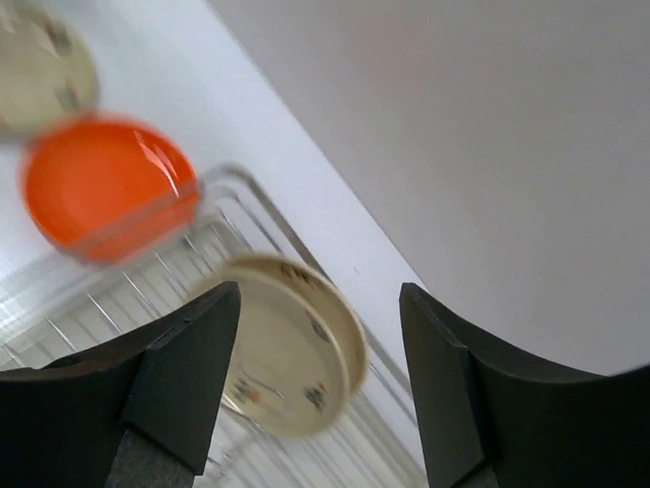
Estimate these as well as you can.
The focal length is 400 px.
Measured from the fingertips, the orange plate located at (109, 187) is 33 cm away.
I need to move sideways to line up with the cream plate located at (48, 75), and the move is 29 cm left.
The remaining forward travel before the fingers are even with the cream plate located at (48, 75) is 30 cm.
